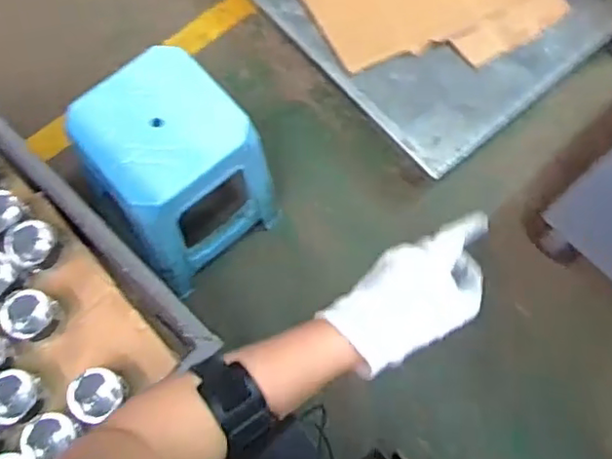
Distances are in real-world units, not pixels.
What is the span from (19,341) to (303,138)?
92.5cm

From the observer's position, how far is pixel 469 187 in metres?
1.675

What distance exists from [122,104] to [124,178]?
163mm

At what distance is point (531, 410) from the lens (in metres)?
1.614

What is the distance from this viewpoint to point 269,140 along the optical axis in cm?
170.1

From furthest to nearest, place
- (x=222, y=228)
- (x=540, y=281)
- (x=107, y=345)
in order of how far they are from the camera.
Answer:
(x=540, y=281)
(x=222, y=228)
(x=107, y=345)

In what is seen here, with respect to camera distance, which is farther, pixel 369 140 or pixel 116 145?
pixel 369 140

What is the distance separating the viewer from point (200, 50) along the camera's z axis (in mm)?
1681

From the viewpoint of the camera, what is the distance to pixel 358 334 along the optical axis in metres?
0.474

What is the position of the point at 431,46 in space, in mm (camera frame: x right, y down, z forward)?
(323, -474, 1646)

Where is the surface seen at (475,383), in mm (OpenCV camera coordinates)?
(406, 371, 1564)

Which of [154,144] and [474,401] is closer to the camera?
[154,144]

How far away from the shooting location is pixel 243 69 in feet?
5.545

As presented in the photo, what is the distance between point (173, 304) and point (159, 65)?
599 millimetres

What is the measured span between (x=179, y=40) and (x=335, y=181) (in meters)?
0.600

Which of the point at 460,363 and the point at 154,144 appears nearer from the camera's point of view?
the point at 154,144

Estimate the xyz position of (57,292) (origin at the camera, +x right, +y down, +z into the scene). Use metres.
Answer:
(-0.431, 0.110, 1.083)

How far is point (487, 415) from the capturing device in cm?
157.3

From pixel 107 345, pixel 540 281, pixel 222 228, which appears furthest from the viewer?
pixel 540 281

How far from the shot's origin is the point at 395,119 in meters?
1.497

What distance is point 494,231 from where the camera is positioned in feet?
5.368

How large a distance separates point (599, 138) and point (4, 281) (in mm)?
1563

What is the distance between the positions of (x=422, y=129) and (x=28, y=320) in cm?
95.1
